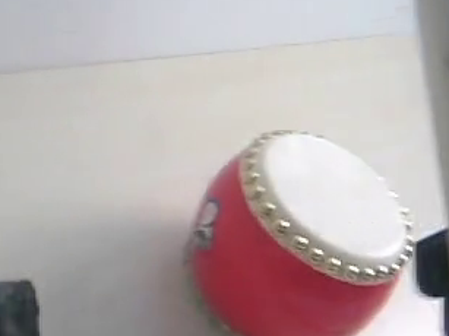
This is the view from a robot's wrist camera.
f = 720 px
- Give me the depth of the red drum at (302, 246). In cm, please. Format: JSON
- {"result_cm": 41}
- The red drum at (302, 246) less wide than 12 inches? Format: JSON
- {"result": true}
